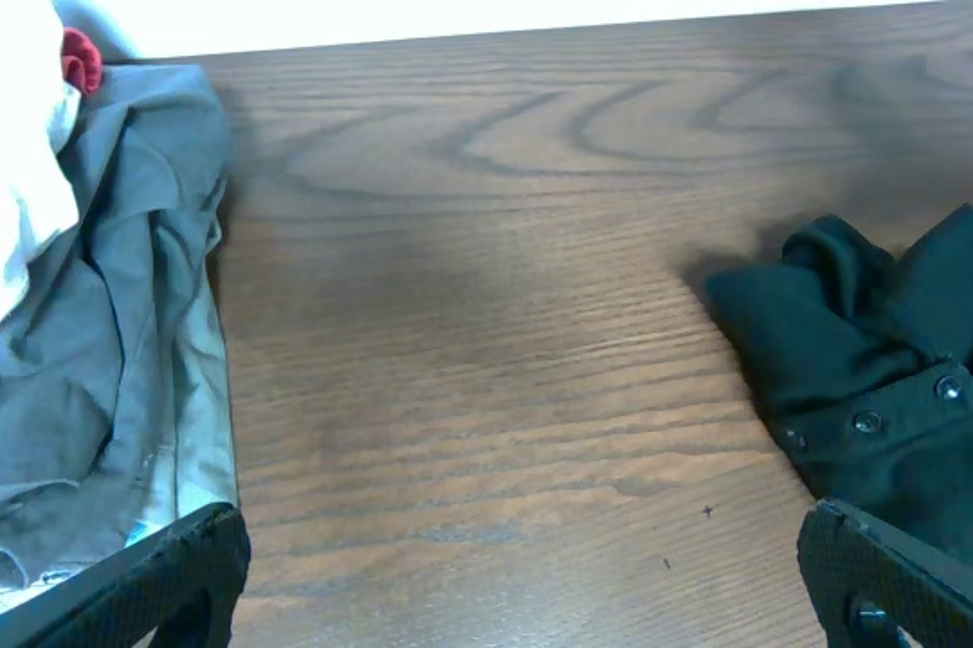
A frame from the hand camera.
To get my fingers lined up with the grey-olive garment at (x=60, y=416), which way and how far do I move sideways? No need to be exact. Probably 17 cm to the left.
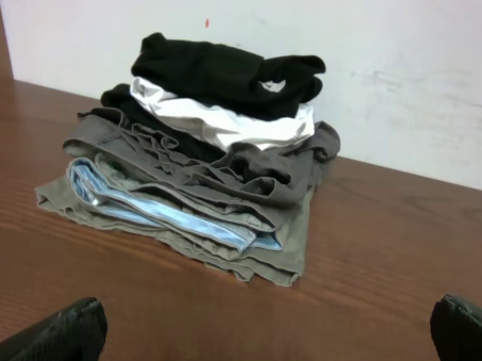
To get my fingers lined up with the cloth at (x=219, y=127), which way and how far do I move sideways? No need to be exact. Probably 5 cm to the left.
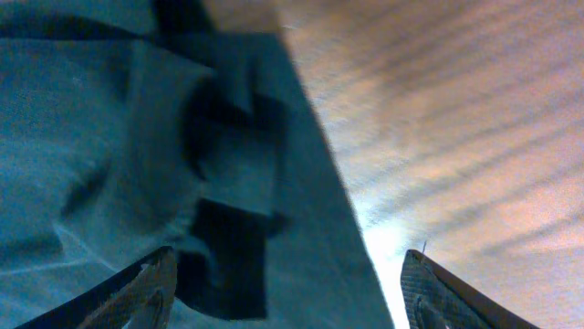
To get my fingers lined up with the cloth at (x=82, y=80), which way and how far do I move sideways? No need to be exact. Probably 8 cm to the left.
